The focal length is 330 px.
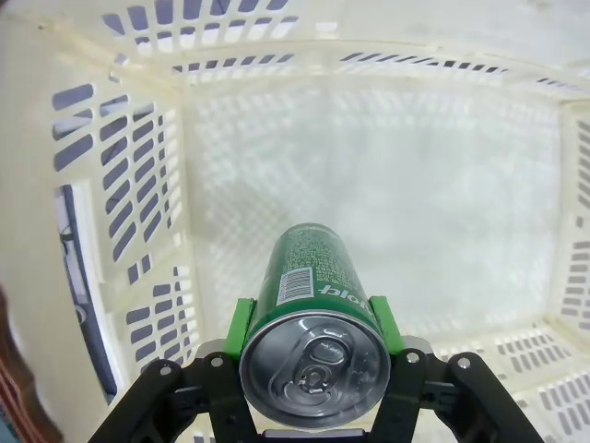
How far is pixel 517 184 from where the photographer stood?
0.254 metres

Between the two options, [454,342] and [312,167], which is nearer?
[312,167]

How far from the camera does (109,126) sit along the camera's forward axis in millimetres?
140

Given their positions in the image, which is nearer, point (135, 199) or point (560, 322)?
point (135, 199)

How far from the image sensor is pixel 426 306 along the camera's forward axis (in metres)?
0.278

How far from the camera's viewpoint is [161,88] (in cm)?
19.9

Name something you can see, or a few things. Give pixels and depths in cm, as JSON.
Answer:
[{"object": "green can", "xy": [308, 277], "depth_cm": 12.7}]

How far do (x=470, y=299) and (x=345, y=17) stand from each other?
0.261 m

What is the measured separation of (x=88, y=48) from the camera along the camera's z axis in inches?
4.35

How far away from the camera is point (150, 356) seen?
17.6cm

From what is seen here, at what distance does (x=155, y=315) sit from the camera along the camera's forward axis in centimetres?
18.9

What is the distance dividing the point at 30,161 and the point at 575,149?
38.4 centimetres

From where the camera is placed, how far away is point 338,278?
129 mm

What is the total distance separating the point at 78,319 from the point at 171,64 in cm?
14.4

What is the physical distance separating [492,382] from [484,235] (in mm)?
216

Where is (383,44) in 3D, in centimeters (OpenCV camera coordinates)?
(4.7, -9.6, 15.4)

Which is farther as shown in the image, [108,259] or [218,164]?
[218,164]

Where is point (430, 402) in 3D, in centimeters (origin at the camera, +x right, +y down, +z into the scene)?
(4.5, 5.8, 9.3)
